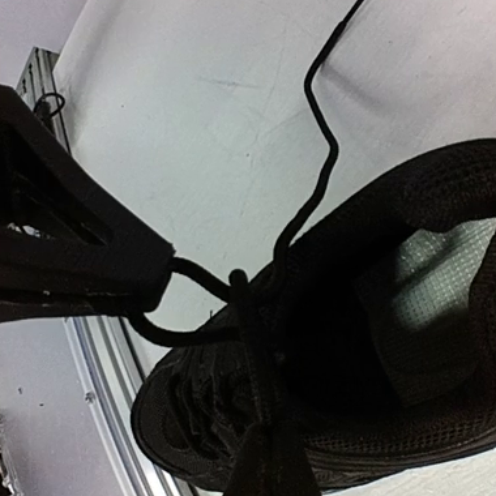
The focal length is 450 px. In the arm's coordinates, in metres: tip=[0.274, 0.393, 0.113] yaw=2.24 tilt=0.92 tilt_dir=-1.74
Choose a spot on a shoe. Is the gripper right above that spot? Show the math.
Shoe: at (490, 274)
Spot straight below the gripper: (330, 417)
Gap right in the picture: about 0.046 m
Gap up in the picture: about 0.035 m
Picture right, in the arm's axes = (cos(yaw), sin(yaw)) = (cos(2.24), sin(2.24)) = (-0.620, 0.784)
Picture up, in the arm's axes = (-sin(yaw), cos(yaw)) = (-0.784, -0.620)
Move = gap right * picture right + gap up * picture up = 0.046 * (-0.620, 0.784) + 0.035 * (-0.784, -0.620) = (-0.056, 0.014) m
Target = tip + move = (0.274, 0.393) + (-0.056, 0.014) = (0.218, 0.407) m
Length of the move = sqrt((-0.056)^2 + 0.014^2) = 0.058 m
Lined up (within 0.02 m)? 0.058 >= 0.02, so no
